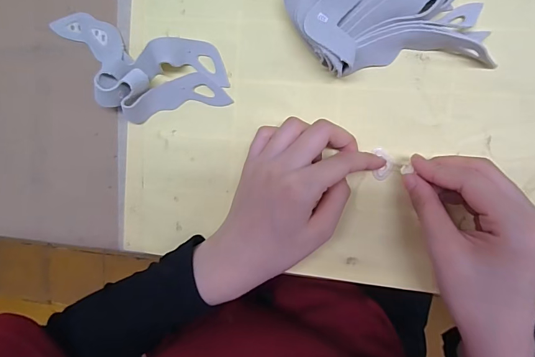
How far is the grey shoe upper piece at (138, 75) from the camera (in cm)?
28.8
